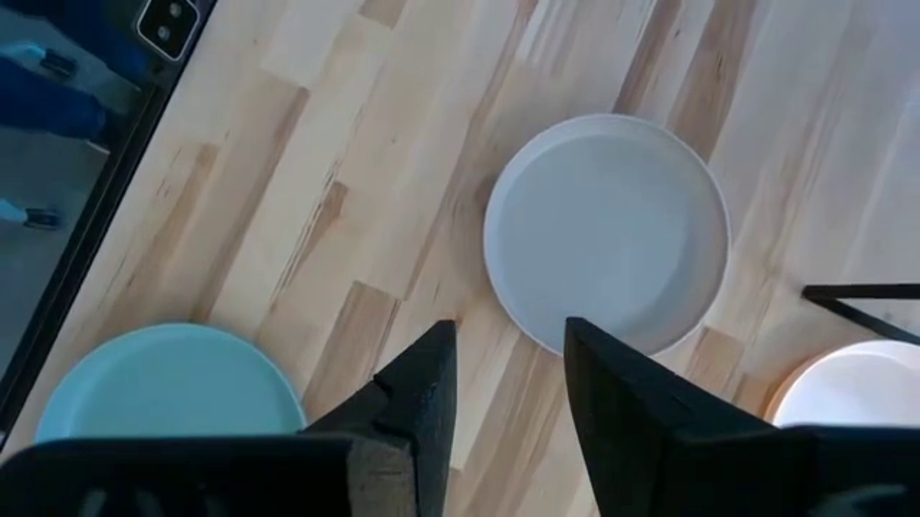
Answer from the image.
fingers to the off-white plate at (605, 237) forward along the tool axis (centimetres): 25
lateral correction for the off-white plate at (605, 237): right
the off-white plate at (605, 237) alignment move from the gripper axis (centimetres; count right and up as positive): [10, -6]
